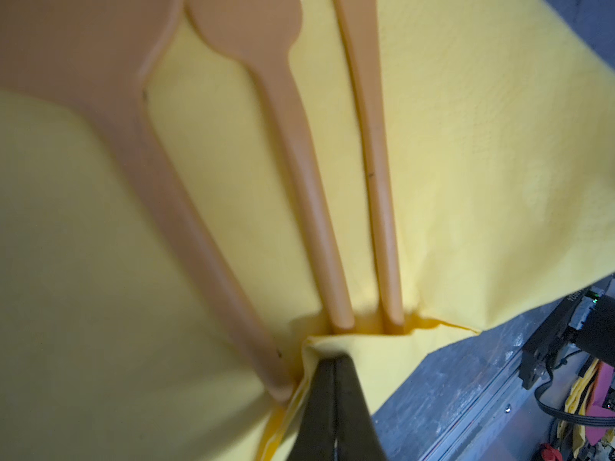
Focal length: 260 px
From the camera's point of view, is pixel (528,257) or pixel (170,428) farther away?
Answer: pixel (528,257)
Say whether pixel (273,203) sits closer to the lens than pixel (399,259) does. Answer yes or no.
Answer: yes
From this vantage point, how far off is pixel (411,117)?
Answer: approximately 0.077 m
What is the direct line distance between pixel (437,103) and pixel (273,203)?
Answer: approximately 0.059 m
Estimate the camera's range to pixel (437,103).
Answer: approximately 0.078 m
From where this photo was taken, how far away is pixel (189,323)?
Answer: approximately 0.069 m
